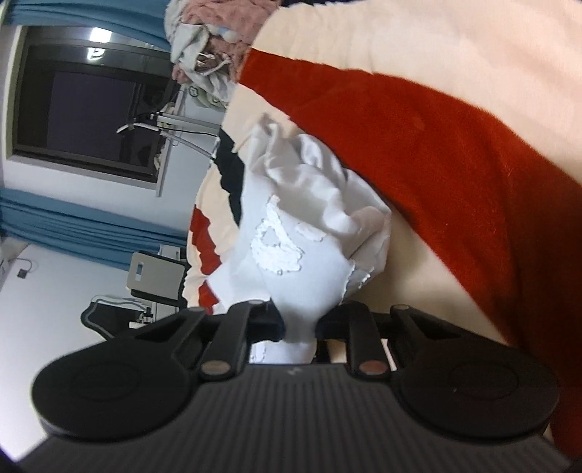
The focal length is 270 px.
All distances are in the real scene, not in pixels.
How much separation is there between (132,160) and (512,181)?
7.013 ft

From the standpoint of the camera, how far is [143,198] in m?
1.813

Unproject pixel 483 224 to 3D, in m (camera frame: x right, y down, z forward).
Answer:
(0.088, -0.001, 0.105)

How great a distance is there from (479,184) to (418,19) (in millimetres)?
160

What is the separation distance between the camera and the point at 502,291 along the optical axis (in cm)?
9.1

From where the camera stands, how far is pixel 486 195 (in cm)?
10.5

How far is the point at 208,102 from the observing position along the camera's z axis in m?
1.328

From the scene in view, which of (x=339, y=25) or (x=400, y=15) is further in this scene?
(x=339, y=25)

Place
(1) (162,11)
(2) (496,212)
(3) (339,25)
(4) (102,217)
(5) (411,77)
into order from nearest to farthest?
(2) (496,212)
(5) (411,77)
(3) (339,25)
(1) (162,11)
(4) (102,217)

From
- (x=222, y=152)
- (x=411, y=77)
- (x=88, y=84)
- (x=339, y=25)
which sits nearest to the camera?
(x=411, y=77)

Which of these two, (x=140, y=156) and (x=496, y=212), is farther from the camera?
(x=140, y=156)

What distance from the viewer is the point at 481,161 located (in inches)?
4.27

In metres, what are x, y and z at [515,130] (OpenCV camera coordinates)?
(0.106, -0.046, 0.091)

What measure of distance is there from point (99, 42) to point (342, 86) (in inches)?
77.68

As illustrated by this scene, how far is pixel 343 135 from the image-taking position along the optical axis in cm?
21.3

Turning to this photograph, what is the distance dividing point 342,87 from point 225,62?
1.033 meters

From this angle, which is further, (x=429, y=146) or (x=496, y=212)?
(x=429, y=146)

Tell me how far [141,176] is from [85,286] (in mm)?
990

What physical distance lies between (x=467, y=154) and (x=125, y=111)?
204.9 cm

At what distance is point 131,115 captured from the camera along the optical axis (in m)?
1.542

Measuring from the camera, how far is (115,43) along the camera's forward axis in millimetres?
1188

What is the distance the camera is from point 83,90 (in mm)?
1284

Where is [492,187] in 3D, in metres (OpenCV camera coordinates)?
(0.093, -0.018, 0.102)
